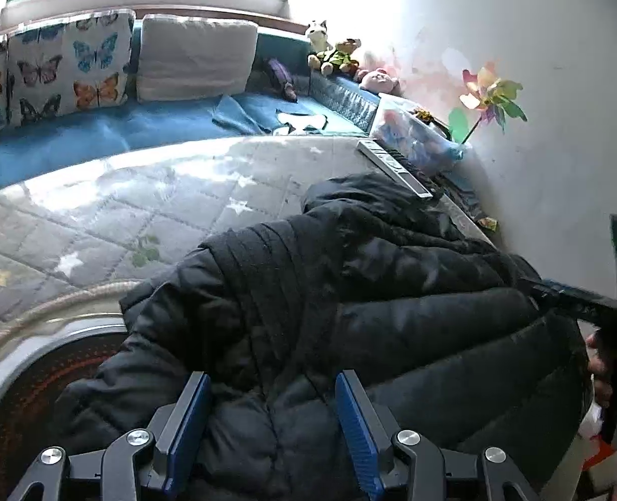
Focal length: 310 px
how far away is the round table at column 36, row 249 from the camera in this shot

226 mm

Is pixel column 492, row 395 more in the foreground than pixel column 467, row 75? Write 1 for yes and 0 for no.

1

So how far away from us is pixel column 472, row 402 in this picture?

157 mm

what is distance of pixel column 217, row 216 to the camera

347 mm

